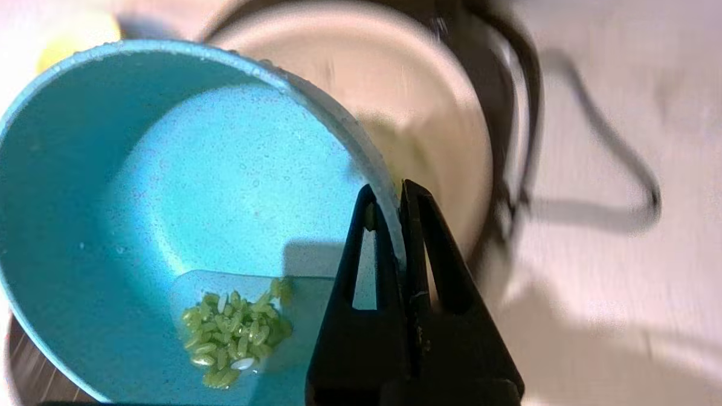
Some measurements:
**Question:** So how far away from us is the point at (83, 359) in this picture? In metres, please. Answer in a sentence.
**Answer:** From the viewpoint of this photo, the point at (83, 359) is 0.132 m away.

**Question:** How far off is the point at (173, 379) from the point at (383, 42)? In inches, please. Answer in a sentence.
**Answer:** The estimated distance from the point at (173, 379) to the point at (383, 42) is 8.2 in.

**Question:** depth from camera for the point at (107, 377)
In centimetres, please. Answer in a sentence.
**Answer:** The depth of the point at (107, 377) is 13.3 cm.

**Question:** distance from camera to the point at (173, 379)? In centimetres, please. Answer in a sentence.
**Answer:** From the lens, the point at (173, 379) is about 14.3 cm away.

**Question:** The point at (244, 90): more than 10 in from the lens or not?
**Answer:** No.

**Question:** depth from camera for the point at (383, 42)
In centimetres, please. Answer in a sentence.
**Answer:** From the viewpoint of this photo, the point at (383, 42) is 24.1 cm away.

